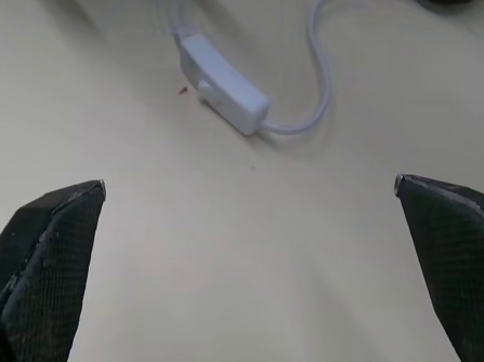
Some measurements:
Looking at the switch, how wide is it? Give it in mm.
Roughly 25 mm.
How far does the switch lie from the point of view of this shot? Give it in mm.
Roughly 227 mm.
What would a ruler say the switch is, lengthwise? Give it in mm.
Roughly 66 mm.
